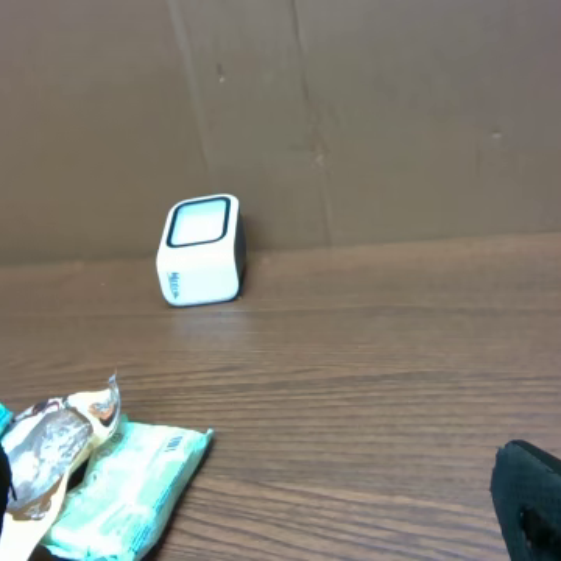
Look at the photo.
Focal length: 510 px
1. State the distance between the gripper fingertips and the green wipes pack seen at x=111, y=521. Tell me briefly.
The green wipes pack seen at x=111, y=521 sits 229 mm from the gripper's fingertips.
